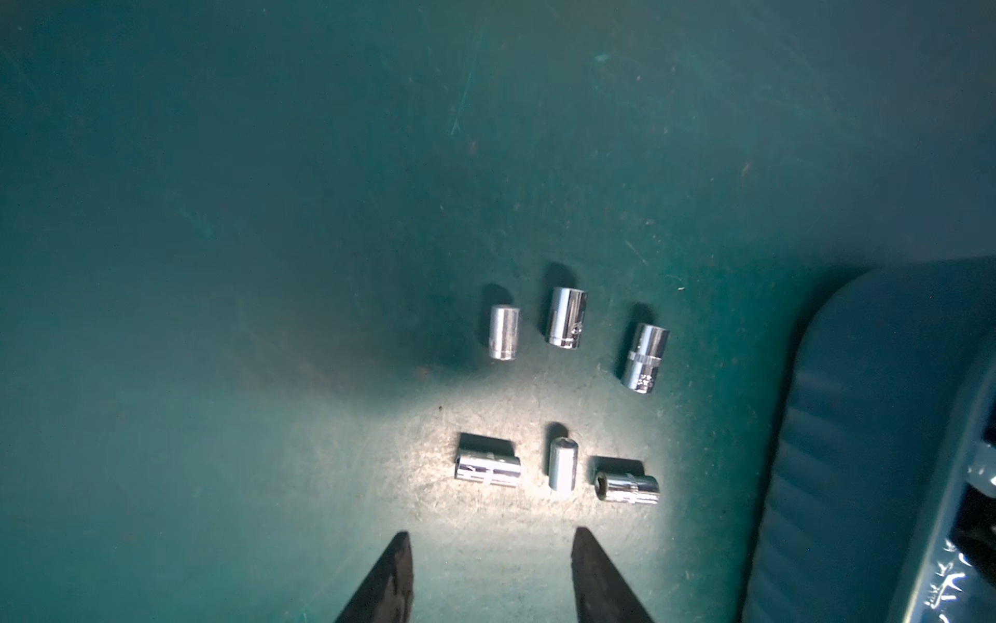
Tell me the along-axis distance from the gripper's tips to the outer socket seen at (568, 303).
Answer:
About 5 centimetres
In this wrist-cam shot, is the outer socket seen at (568, 303) on the left or the right side of the fingers?
Answer:
Right
Tell me whether the hand should shift up or down, as the wrist camera sees it, to point at the outer socket seen at (568, 303).
Answer:
Up
